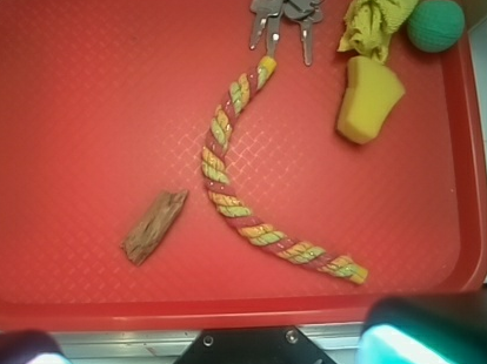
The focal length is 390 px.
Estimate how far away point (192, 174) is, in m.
0.29
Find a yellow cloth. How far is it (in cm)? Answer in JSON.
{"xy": [381, 7], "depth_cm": 26.4}
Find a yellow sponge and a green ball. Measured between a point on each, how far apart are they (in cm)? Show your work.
Yellow sponge: at (367, 101), depth ≈ 26.7 cm
Green ball: at (437, 25), depth ≈ 27.0 cm
Gap in the image plane ≈ 8.0 cm
Depth gap = 27.0 - 26.7 = 0.3 cm
Total distance = sqrt(gap in the image plane^2 + depth gap^2) = sqrt(8.0^2 + 0.3^2) = 8.0 cm
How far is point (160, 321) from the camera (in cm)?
26.9
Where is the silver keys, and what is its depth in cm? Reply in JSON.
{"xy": [285, 12], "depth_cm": 29.6}
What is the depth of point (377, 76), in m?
0.27
